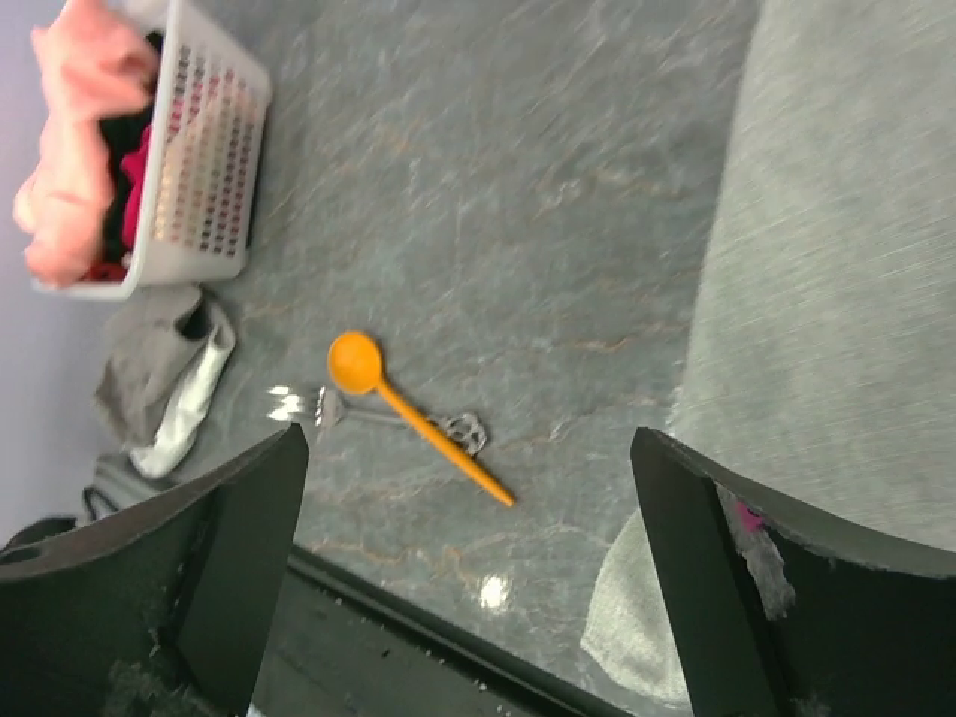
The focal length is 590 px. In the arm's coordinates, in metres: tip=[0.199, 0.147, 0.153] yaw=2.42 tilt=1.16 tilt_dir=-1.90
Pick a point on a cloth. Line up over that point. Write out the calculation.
Cloth: pixel (817, 392)
Spot straight below the gripper: (689, 441)
Error right in the image: about 0.051 m
Error up in the image: about 0.017 m
Image right, in the arm's axes = (cos(yaw), sin(yaw)) = (cos(2.42), sin(2.42)) = (-0.751, 0.661)
Image up, in the arm's axes = (-sin(yaw), cos(yaw)) = (-0.661, -0.751)
Move = error right * image right + error up * image up = 0.051 * (-0.751, 0.661) + 0.017 * (-0.661, -0.751) = (-0.050, 0.021) m
New position = tip + move = (0.199, 0.147) + (-0.050, 0.021) = (0.149, 0.168) m
Length of the move = sqrt((-0.050)^2 + 0.021^2) = 0.054 m
Already lined up (within 0.02 m)? 0.054 >= 0.02, so no
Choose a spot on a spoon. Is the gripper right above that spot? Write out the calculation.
Spoon: pixel (356, 365)
Spot straight below the gripper: (689, 441)
Error right in the image: about -0.223 m
Error up in the image: about 0.054 m
Image right, in the arm's axes = (cos(yaw), sin(yaw)) = (cos(2.42), sin(2.42)) = (-0.751, 0.661)
Image up, in the arm's axes = (-sin(yaw), cos(yaw)) = (-0.661, -0.751)
Move = error right * image right + error up * image up = -0.223 * (-0.751, 0.661) + 0.054 * (-0.661, -0.751) = (0.132, -0.188) m
New position = tip + move = (0.199, 0.147) + (0.132, -0.188) = (0.331, -0.041) m
Length of the move = sqrt(0.132^2 + (-0.188)^2) = 0.230 m
Lined up (within 0.02 m)? 0.230 >= 0.02, so no
